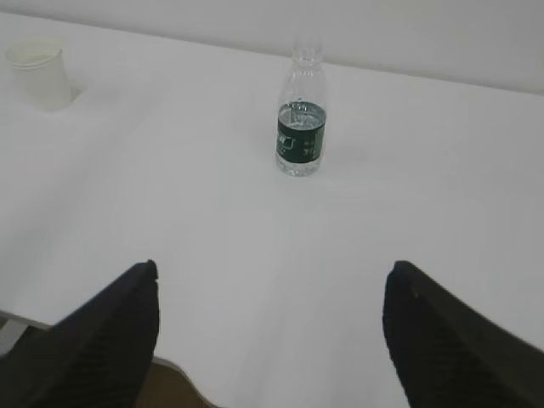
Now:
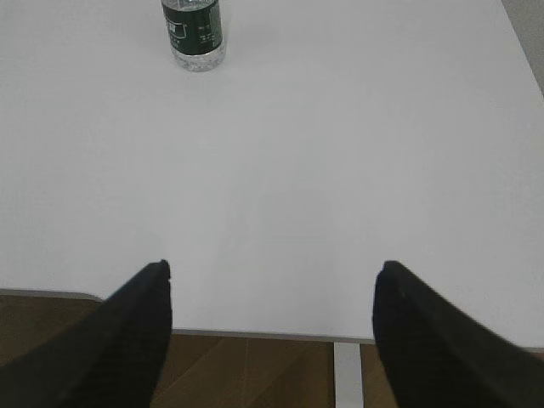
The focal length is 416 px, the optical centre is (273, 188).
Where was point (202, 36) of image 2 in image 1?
[306, 150]
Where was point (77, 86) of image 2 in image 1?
[193, 174]
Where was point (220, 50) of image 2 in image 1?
[317, 161]
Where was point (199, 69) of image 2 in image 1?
[295, 174]
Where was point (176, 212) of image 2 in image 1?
[259, 301]
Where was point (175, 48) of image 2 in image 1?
[280, 155]
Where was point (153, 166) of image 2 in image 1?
[245, 254]
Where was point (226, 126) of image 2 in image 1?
[313, 228]
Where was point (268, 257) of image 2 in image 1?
[338, 364]
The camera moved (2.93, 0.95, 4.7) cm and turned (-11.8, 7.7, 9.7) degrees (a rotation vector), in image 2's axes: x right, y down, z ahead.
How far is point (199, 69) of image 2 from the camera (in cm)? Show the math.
Same point in image 1: (295, 174)
Lens distortion: small
Corrected for the turn = (295, 174) rotated by (11.8, -7.7, -9.7) degrees = (229, 88)
Shift in x = 229 - 199 = 30 px
Pixels from centre = 229 - 273 = -44 px
Depth = (focal length × move right - pixels from centre × move ahead) / shift = (416 × 2.93 - (-44) × 4.7) / 30 = (1218.88 - (-206.8)) / 30 = 1425.68 / 30 = 47.5 cm
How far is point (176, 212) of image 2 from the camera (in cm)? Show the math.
Same point in image 1: (259, 301)
Lens distortion: small
Corrected for the turn = (259, 301) rotated by (11.8, -7.7, -9.7) degrees = (216, 219)
Shift in x = 216 - 176 = 40 px
Pixels from centre = 216 - 273 = -57 px
Depth = (focal length × move right - pixels from centre × move ahead) / shift = (416 × 2.93 - (-57) × 4.7) / 40 = (1218.88 - (-267.9)) / 40 = 1486.78 / 40 = 37.2 cm
